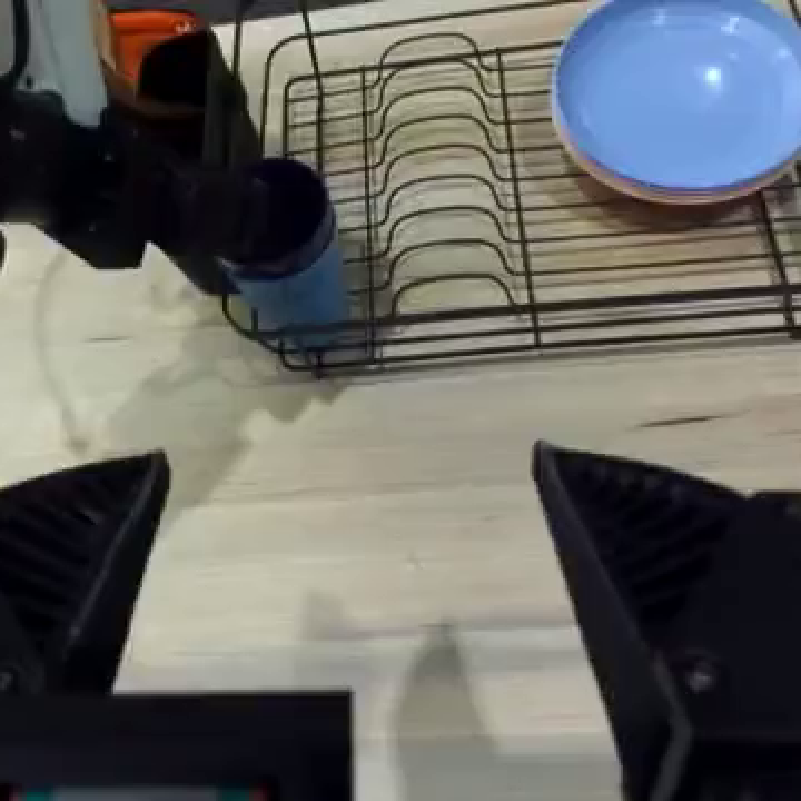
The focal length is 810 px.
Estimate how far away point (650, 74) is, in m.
0.586
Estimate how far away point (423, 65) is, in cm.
66.9
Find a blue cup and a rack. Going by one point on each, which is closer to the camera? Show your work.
Blue cup: at (281, 265), depth ≈ 45.1 cm
Rack: at (510, 263), depth ≈ 58.0 cm
Depths: 45.1 < 58.0
Closer to the camera: blue cup
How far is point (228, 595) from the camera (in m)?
0.516
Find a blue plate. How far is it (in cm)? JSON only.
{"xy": [688, 81], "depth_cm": 58.1}
